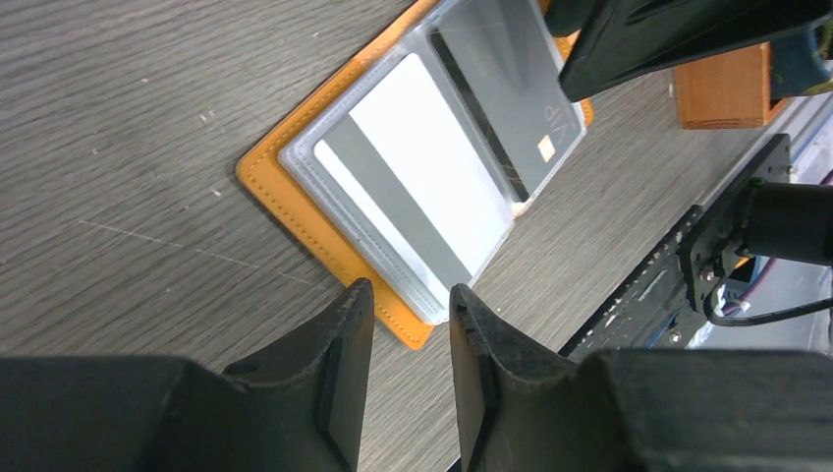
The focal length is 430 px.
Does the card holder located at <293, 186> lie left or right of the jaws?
Left.
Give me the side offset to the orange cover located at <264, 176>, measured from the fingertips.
4.6 cm left.
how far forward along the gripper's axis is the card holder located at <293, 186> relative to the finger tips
2.0 cm.
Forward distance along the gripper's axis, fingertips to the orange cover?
2.0 cm.
